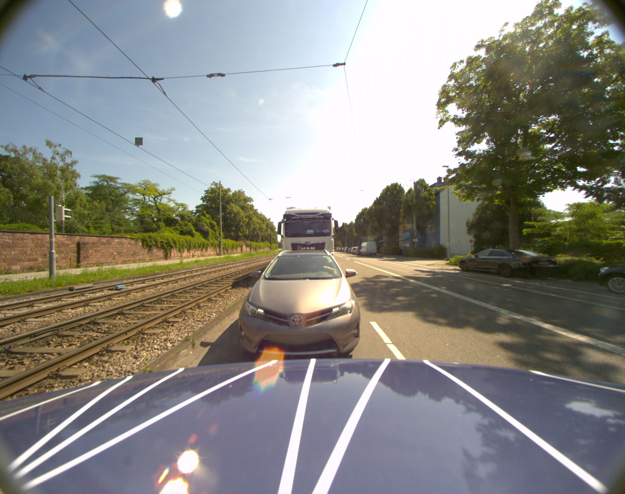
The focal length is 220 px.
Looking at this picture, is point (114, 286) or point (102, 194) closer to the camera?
point (114, 286)

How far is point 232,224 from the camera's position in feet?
162

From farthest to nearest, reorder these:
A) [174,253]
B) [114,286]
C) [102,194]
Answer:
[102,194], [174,253], [114,286]

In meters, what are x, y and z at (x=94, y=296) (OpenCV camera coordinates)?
(-7.78, 1.67, 7.78)

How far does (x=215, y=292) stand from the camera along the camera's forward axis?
8.43 m

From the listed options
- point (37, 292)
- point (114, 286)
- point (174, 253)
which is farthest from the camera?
point (174, 253)

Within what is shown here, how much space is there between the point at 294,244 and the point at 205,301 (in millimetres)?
4670

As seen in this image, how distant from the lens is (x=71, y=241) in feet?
42.9

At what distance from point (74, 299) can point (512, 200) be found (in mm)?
22616

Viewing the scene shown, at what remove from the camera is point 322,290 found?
3.55m

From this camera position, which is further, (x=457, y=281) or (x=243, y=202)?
(x=243, y=202)

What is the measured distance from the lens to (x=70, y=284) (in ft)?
26.3

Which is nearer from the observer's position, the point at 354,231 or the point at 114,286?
the point at 114,286

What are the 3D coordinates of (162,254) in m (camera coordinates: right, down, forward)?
(-14.37, 0.46, 20.81)

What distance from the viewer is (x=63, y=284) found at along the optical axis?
773cm

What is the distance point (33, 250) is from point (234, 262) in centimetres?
1334

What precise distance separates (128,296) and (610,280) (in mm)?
16051

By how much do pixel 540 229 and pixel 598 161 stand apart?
27.7 feet

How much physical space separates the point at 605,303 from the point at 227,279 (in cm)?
1405

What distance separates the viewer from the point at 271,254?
42655 mm

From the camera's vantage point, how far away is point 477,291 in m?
7.79

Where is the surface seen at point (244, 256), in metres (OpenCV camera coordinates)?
(-9.04, 0.97, 28.77)

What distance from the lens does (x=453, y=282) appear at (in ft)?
32.4
